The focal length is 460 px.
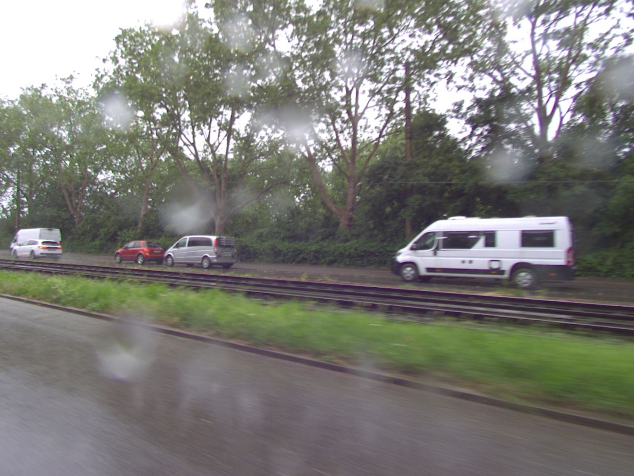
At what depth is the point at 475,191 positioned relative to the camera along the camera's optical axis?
21.9 metres

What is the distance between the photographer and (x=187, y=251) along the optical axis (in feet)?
86.2

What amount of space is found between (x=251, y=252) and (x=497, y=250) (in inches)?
693

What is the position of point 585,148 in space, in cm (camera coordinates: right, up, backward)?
(1179, 386, -2181)

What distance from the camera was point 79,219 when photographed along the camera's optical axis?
45.4 metres

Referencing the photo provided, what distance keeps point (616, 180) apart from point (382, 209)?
1053 cm

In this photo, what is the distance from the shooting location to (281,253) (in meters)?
30.5

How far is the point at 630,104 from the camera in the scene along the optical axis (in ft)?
101

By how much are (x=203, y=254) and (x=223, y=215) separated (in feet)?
30.2

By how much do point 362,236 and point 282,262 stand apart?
5.65 metres

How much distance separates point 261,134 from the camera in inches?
1685

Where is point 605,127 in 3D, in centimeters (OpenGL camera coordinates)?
(1659, 628, -2865)

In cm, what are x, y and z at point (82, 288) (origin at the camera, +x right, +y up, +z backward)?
(-505, -107, -941)

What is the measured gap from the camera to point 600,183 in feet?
74.3

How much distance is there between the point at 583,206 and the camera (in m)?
21.4

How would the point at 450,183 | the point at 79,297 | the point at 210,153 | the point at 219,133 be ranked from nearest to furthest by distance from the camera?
the point at 79,297 < the point at 450,183 < the point at 219,133 < the point at 210,153

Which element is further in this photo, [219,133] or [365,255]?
[219,133]

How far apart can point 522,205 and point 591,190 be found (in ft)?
10.7

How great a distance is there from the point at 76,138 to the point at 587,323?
47647mm

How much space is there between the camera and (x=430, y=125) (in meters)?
25.6

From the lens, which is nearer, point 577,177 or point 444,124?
point 577,177

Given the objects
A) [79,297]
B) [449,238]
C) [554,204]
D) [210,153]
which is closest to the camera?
[79,297]

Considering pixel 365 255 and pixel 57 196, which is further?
pixel 57 196
